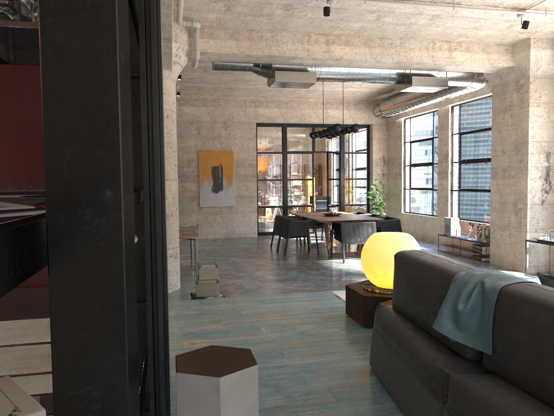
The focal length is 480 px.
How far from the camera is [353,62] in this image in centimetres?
736

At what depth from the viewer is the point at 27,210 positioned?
1.26ft

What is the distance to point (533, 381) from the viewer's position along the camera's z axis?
1.50 metres

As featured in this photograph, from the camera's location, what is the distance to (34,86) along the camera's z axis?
4.39 feet

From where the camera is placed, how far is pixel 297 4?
582 cm

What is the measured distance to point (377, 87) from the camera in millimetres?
11835

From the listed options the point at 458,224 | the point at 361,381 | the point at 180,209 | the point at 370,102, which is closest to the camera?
the point at 361,381

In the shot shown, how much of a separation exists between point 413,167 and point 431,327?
35.9ft

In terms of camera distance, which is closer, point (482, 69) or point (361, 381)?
point (361, 381)

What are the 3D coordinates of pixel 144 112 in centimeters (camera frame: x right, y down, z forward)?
(-32, -23, 117)

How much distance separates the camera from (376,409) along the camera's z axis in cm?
224

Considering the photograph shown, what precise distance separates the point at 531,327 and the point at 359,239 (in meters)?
7.44

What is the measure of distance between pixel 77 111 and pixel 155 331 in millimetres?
1095

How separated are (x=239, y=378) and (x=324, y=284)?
5.32m

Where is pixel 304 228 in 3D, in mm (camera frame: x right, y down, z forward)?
(566, 423, 9740)

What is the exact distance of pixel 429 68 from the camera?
7.82 metres

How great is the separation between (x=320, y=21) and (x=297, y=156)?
7.17m

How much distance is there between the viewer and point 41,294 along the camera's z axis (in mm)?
1466

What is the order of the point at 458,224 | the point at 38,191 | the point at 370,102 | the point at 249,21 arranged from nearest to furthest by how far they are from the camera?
1. the point at 38,191
2. the point at 249,21
3. the point at 458,224
4. the point at 370,102

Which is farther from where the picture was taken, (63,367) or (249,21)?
(249,21)

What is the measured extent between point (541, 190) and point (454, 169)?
3.09 metres

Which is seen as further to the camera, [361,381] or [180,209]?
[180,209]

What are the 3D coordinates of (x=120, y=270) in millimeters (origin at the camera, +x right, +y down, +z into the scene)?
(-87, 35, 267)
